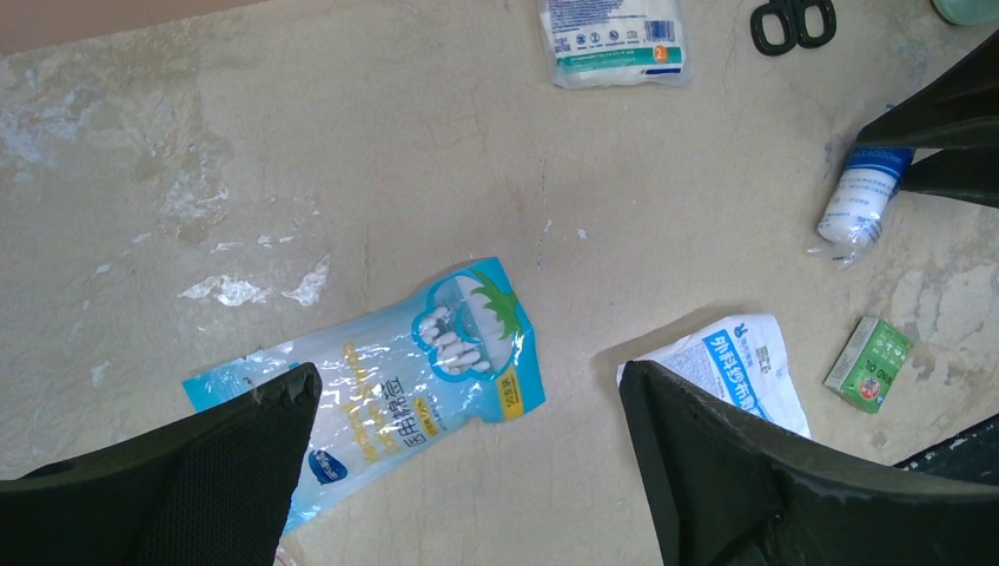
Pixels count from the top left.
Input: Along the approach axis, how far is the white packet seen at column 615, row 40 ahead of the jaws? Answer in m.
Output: 0.214 m from the fingertips.
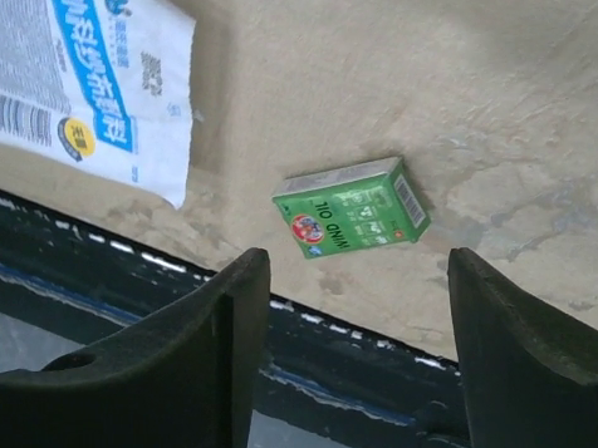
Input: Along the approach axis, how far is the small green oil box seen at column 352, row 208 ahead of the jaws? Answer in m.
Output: 0.054 m from the fingertips.
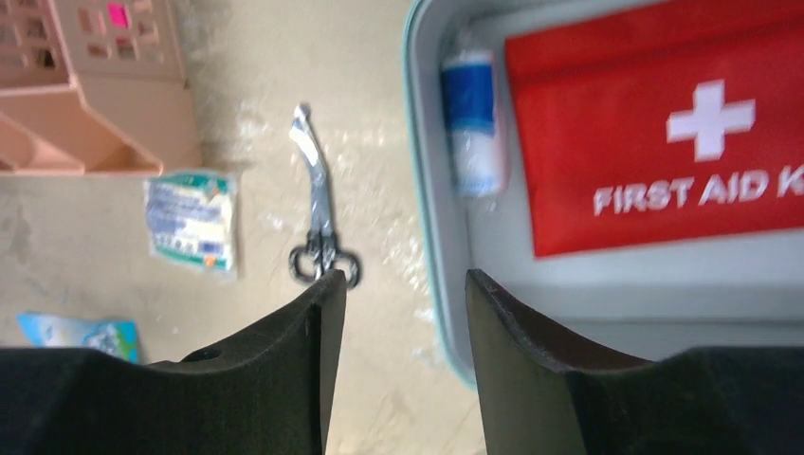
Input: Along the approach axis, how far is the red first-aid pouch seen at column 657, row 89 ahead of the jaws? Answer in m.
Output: 0.111 m from the fingertips.
